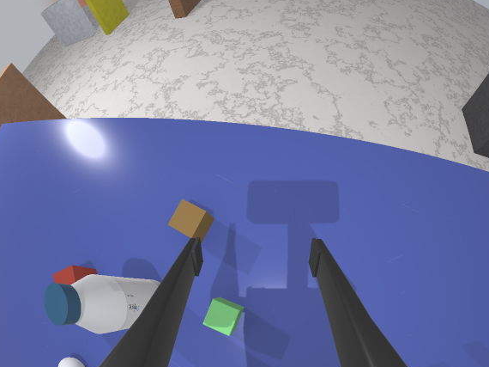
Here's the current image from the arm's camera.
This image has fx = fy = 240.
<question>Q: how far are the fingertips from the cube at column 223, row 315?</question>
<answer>Roughly 10.9 cm</answer>
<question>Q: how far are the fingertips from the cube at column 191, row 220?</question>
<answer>Roughly 11.8 cm</answer>
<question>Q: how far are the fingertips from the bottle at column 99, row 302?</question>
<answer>Roughly 12.3 cm</answer>
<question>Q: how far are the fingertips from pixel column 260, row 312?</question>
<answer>Roughly 12.6 cm</answer>
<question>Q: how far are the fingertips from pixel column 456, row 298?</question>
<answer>Roughly 26.9 cm</answer>
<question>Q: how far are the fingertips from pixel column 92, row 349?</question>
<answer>Roughly 29.4 cm</answer>
